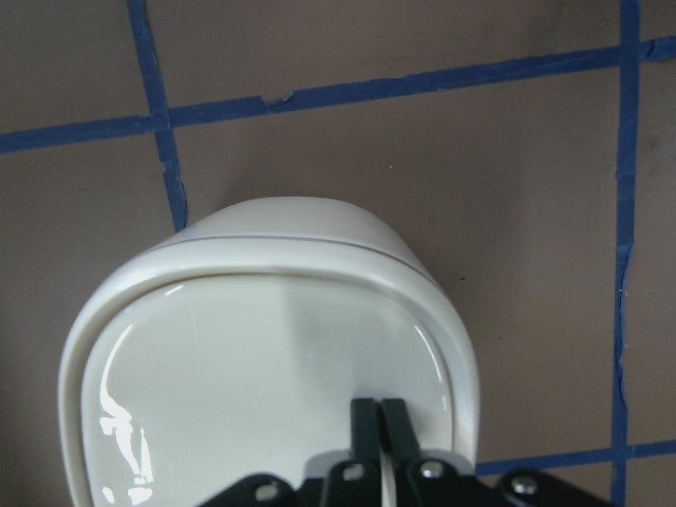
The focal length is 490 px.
Query: Looking at this photo, what's the depth of the point at 5,39?
Result: approx. 241 mm
Query: how far away is the point at 463,90 from the camera in this shot
Result: approx. 249 mm
Query: From where the camera sits, does the point at 544,274 lie nearer than the point at 250,360?
Result: no
Query: Farther one, the point at 524,404 or the point at 277,238?
Result: the point at 524,404
Query: How far is the point at 277,238 located from the point at 463,90?
Result: approx. 151 mm
Query: Please report the distance between the lens and the point at 32,489.
Result: approx. 317 mm
Query: How far do you reckon the point at 250,360 is from the point at 524,404?
Result: approx. 209 mm
